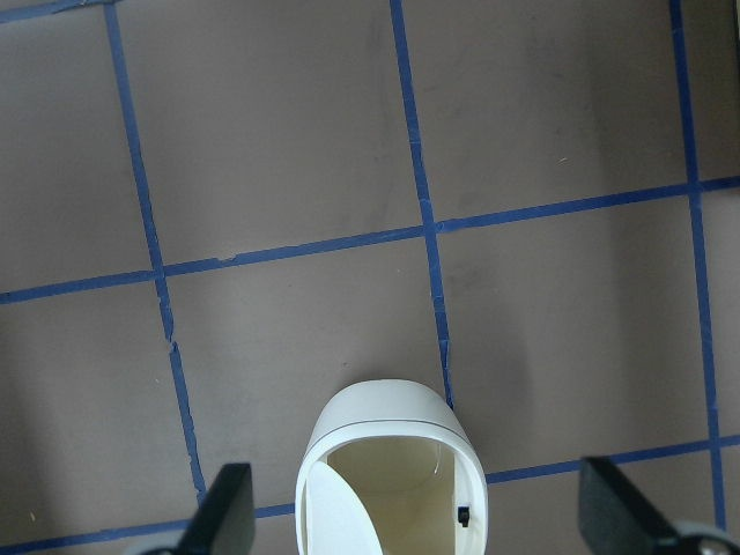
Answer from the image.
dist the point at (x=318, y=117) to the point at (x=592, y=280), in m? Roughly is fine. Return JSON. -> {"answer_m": 0.28}
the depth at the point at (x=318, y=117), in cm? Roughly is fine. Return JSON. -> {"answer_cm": 45}
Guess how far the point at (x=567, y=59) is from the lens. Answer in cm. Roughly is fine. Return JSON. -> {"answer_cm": 45}
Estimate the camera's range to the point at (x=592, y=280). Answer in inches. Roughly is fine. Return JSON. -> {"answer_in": 19}
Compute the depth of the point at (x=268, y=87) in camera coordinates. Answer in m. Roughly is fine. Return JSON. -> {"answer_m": 0.45}
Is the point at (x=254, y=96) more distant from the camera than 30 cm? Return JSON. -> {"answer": true}
